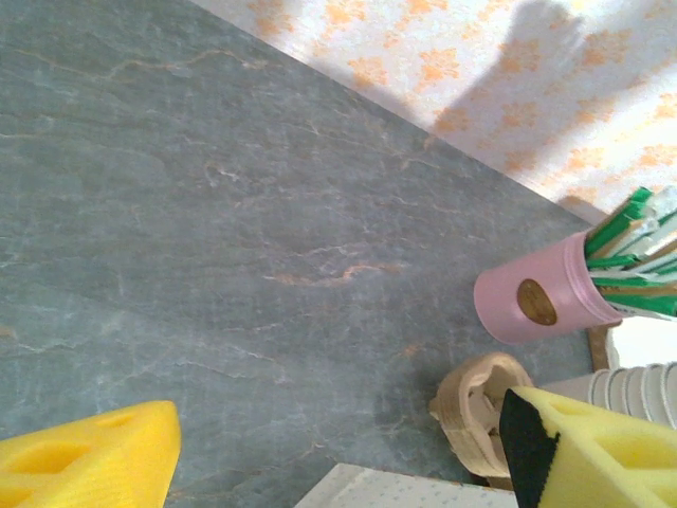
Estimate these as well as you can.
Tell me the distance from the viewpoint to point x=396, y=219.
538 millimetres
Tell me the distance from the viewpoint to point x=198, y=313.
382 millimetres
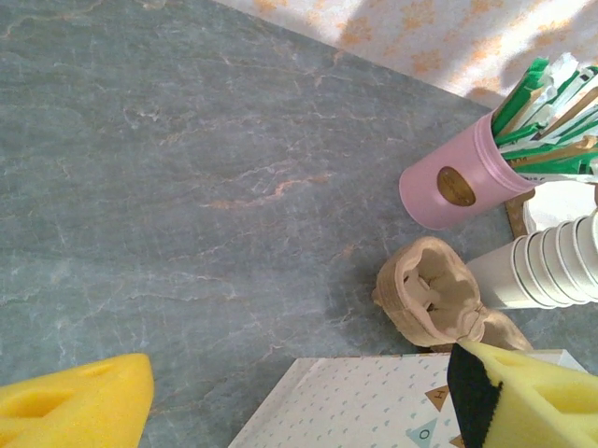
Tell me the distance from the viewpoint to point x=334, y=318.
419 millimetres
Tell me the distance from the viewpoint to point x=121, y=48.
424 millimetres
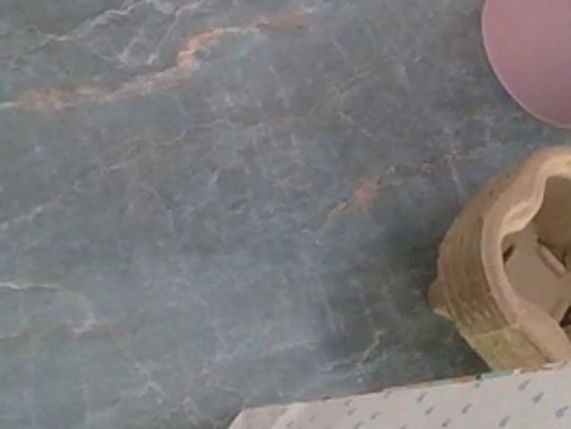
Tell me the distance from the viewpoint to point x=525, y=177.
377 millimetres
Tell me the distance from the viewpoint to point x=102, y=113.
381 millimetres
